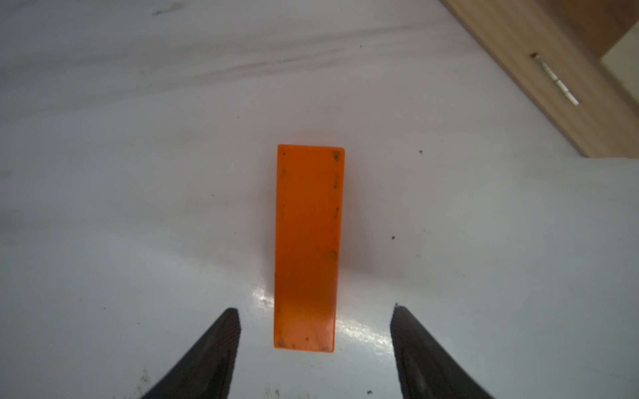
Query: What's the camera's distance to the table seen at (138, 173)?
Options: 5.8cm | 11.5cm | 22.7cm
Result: 11.5cm
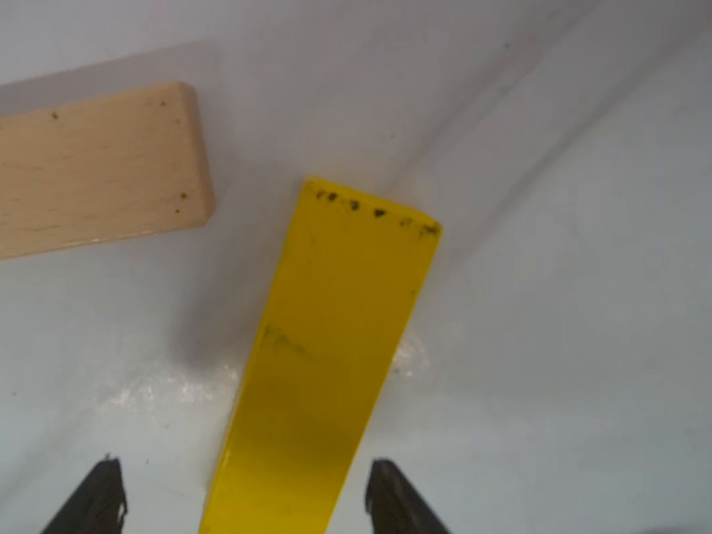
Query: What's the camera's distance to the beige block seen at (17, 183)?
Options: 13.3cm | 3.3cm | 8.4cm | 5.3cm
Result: 8.4cm
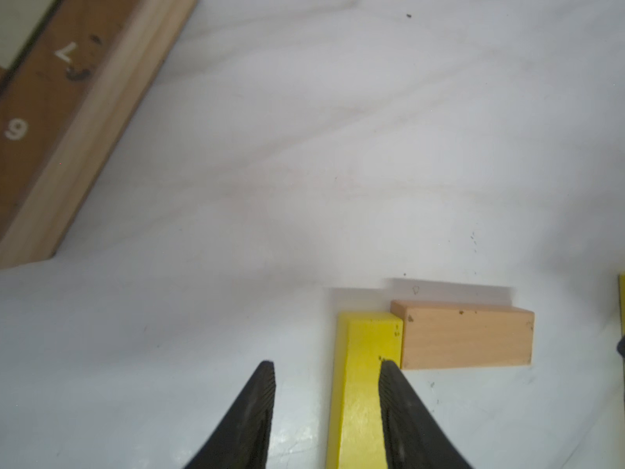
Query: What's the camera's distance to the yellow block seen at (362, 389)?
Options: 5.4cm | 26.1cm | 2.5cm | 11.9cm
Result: 11.9cm
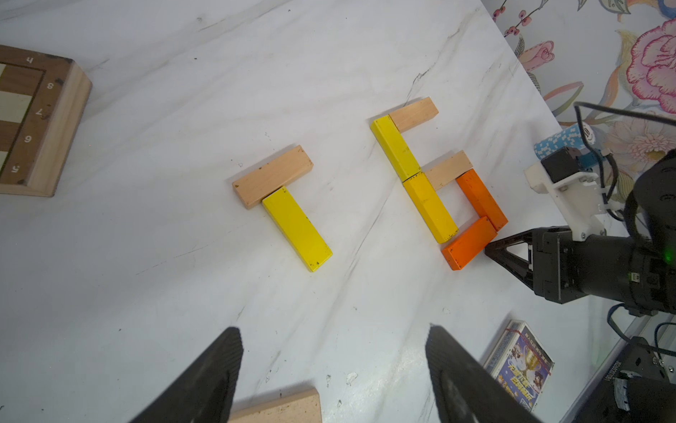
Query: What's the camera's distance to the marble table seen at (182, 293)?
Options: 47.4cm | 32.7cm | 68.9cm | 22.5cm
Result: 22.5cm
